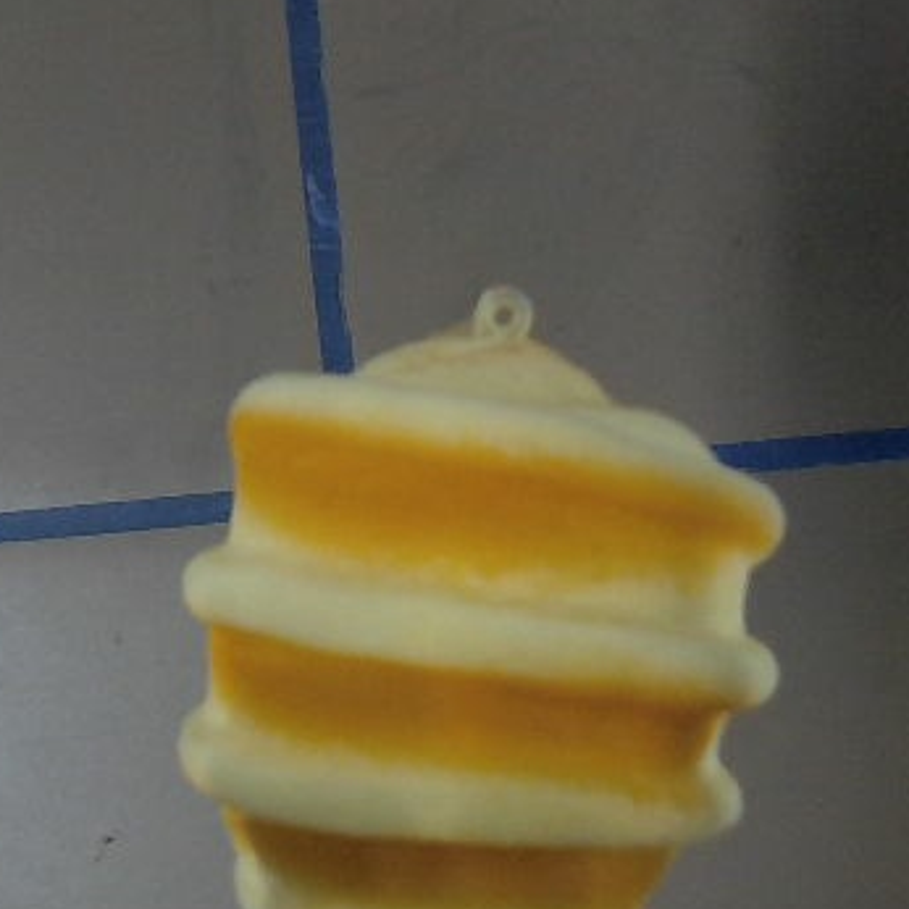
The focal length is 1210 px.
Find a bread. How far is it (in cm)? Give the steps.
Position in the image: (487, 723)
Endpoints: (208, 662), (775, 680)
Apparent size = sqrt((775 - 208)^2 + (680 - 662)^2) = 567 px
Physical size: about 5.6 cm
Distance = focal length * physical size / apparent size = 1210 * 5.6 / 567 = 12.0 cm
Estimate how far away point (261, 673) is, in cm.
11.5
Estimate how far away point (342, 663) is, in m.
0.11
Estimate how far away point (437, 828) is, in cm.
11.3
